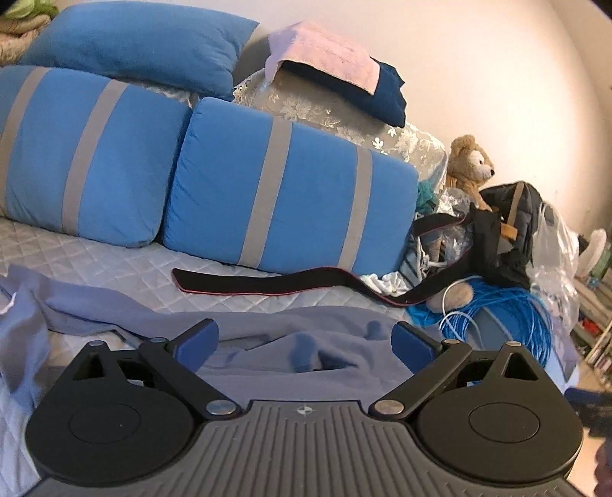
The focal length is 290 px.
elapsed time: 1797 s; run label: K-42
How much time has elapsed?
The elapsed time is 1797 s.
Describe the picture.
A black gripper is in front of a quilted surface with crumpled fabric, large cushions and a pile of assorted belongings.
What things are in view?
Cushions, crumpled fabric, black strap, teddy bear, backpack, cable, gripper
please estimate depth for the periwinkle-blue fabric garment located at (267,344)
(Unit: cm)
40.8 centimeters
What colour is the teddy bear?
The teddy bear is brown.
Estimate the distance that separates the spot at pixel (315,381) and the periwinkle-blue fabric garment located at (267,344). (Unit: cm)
9.2 centimeters
